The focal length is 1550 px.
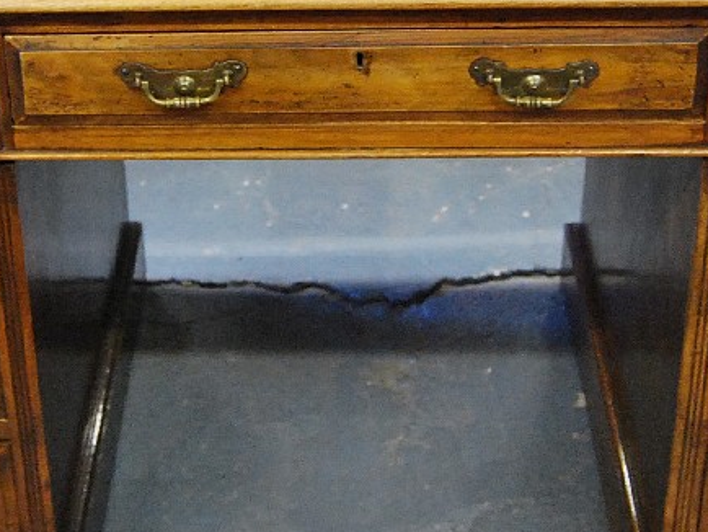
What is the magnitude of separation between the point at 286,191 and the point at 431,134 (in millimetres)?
1277

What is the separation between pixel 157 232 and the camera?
2.81 meters

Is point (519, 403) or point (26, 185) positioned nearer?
point (26, 185)

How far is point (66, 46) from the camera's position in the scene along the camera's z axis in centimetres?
158

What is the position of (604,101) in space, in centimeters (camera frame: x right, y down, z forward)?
(26, -17, 162)

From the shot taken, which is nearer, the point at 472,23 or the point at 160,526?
the point at 472,23

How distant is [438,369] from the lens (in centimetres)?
248

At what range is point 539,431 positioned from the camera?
2.36 m

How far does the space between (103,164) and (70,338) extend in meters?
0.38

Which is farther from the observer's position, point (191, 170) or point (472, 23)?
point (191, 170)

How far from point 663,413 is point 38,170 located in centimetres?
82

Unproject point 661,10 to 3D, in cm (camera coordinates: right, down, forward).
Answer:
(31, -26, 156)

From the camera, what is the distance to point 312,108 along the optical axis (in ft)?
5.34

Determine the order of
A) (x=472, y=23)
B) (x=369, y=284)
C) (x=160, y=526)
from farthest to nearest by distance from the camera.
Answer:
(x=369, y=284)
(x=160, y=526)
(x=472, y=23)

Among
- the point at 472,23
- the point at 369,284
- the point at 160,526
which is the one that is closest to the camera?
the point at 472,23

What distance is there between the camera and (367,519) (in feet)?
7.23

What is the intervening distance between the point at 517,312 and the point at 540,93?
3.36ft

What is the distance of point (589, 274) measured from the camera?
2.45m

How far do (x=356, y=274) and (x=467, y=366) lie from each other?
304mm

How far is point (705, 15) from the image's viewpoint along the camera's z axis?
156 cm

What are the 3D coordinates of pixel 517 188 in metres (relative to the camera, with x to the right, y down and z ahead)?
(0.31, -0.15, 2.90)

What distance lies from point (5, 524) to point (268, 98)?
670mm

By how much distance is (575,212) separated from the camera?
2.81 metres
